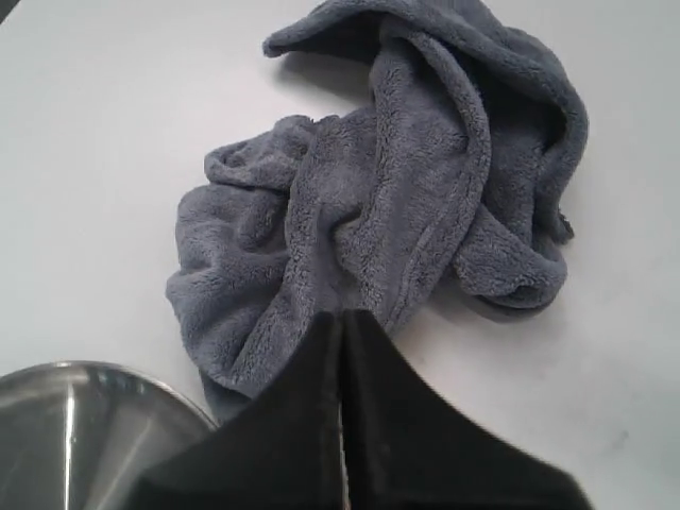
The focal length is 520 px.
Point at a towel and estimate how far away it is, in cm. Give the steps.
Pixel: (334, 213)
Edges: (177, 234), (583, 107)
Size in the image = √((583 − 177)² + (234 − 107)²) = 425 px
Physical size ≈ 23.3 cm
Depth = focal length × physical size ÷ size in the image = 520 × 23.3 ÷ 425 = 28.5 cm
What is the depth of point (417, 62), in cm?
30.7
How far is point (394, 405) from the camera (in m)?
0.076
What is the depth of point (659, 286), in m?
0.347
